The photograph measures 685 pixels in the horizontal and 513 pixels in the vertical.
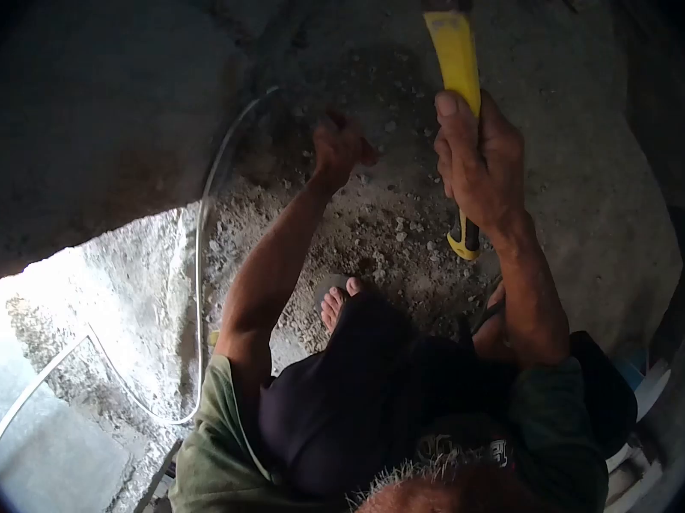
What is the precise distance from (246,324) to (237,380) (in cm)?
8.4

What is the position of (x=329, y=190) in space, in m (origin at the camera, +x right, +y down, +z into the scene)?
(-0.018, -0.092, 0.359)

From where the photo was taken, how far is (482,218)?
7.16 inches

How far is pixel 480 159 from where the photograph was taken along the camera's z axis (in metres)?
0.156

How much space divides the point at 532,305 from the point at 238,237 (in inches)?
21.42

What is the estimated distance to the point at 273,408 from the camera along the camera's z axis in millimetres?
165

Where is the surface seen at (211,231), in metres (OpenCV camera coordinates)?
(-0.290, -0.058, 0.535)

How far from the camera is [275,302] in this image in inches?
12.06

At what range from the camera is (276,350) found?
0.624 m

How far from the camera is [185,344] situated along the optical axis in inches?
24.34

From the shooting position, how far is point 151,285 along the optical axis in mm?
605

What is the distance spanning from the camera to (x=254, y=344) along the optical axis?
0.257 metres

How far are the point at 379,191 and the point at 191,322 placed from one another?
0.571m

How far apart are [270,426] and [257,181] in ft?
1.522

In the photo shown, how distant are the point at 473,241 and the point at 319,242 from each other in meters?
0.333

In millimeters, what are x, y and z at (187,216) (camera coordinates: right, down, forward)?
(-342, -92, 510)

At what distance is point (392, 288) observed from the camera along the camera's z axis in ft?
1.838
